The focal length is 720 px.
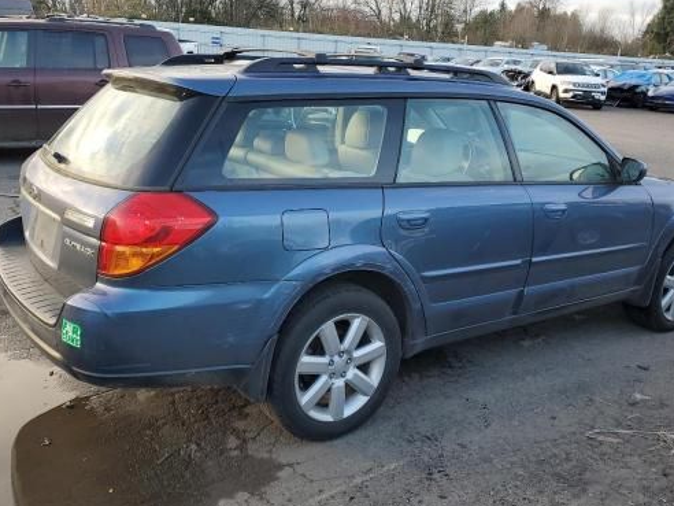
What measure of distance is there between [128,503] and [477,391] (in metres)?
1.96

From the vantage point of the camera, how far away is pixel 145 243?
2.77 meters

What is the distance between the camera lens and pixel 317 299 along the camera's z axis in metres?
3.17

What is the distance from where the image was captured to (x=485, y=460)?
333 centimetres

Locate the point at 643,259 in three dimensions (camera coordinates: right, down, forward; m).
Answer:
(1.98, 0.04, 4.67)

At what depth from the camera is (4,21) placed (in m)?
8.79

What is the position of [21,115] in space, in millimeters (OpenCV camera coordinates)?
(-3873, -1681, 8855)

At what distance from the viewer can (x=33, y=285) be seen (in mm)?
3266

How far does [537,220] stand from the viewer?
3.95 meters

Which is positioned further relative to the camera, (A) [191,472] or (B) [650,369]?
(B) [650,369]

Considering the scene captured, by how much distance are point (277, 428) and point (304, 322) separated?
66 centimetres

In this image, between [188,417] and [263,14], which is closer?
[188,417]

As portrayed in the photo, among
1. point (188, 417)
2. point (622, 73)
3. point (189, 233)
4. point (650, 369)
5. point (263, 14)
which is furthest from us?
point (263, 14)

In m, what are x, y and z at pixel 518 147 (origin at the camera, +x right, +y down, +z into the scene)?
(1.01, -0.59, 4.03)

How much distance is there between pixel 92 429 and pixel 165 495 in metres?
0.66

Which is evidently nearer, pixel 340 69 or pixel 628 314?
pixel 340 69

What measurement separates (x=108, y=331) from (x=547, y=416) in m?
2.28

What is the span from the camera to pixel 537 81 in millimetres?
27606

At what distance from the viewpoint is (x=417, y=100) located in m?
3.64

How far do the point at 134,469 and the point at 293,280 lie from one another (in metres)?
1.08

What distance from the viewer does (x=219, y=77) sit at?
10.3ft

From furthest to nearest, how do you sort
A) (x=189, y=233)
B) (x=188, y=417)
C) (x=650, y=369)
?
(x=650, y=369), (x=188, y=417), (x=189, y=233)

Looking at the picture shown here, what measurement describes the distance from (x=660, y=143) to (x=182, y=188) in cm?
1680
